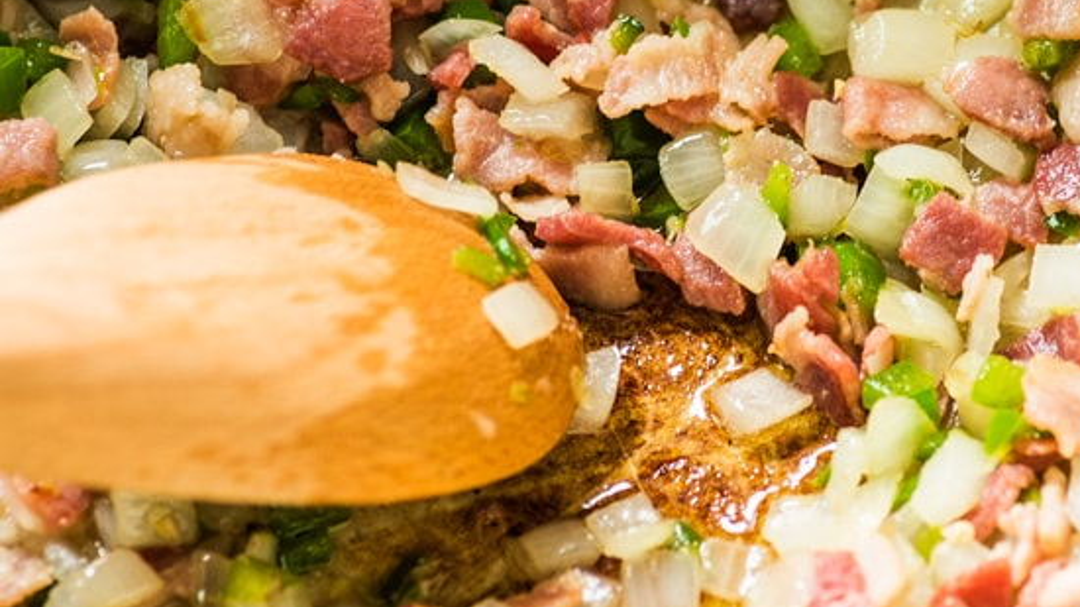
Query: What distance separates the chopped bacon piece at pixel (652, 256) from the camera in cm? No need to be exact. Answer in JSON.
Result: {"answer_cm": 46}
